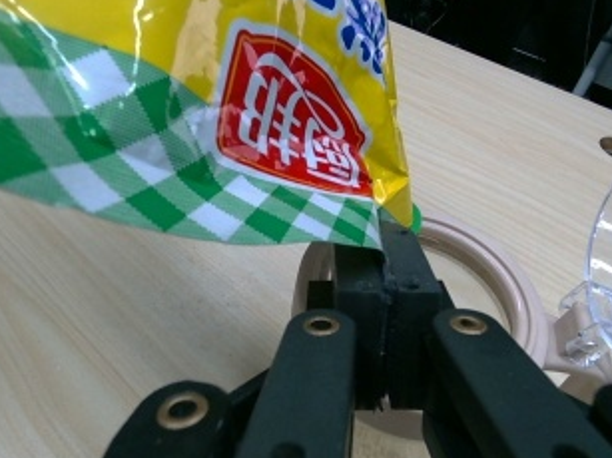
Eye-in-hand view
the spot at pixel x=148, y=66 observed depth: 6.6 cm.
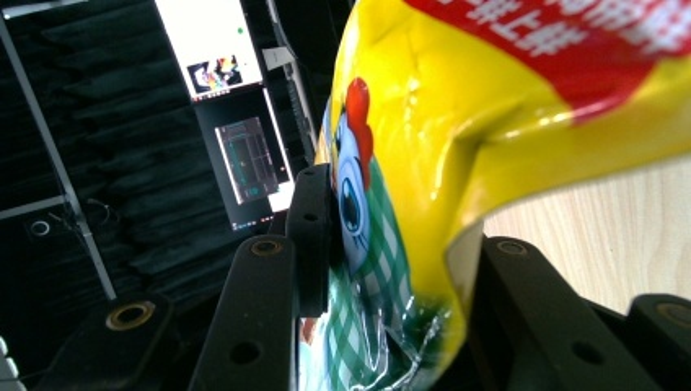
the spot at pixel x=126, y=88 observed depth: 219.9 cm.
